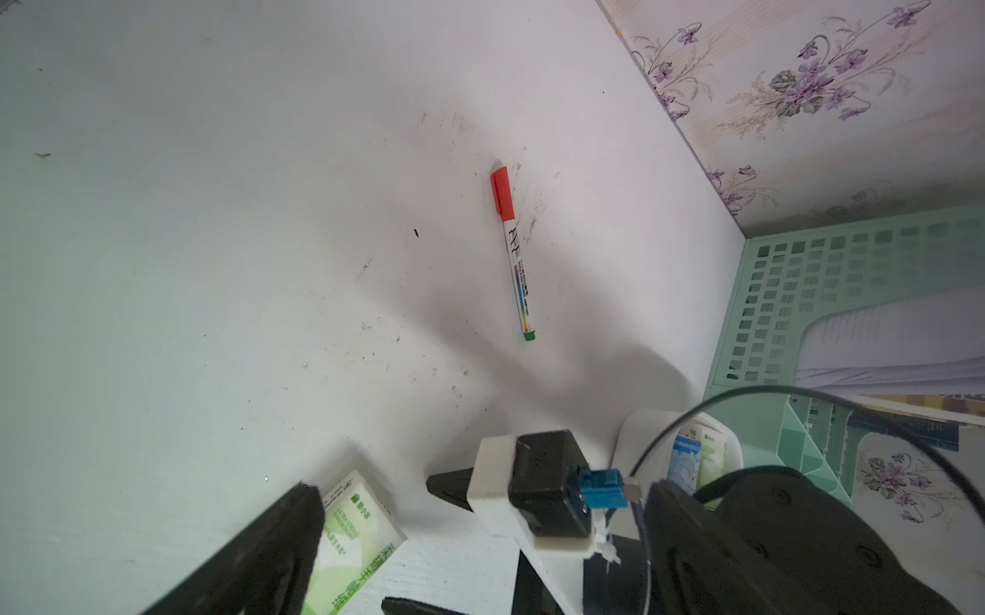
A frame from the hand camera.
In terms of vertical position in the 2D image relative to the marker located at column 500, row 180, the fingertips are further down.
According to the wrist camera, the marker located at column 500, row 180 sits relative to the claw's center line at 4.3 cm up.
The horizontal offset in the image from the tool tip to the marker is 1.2 cm right.
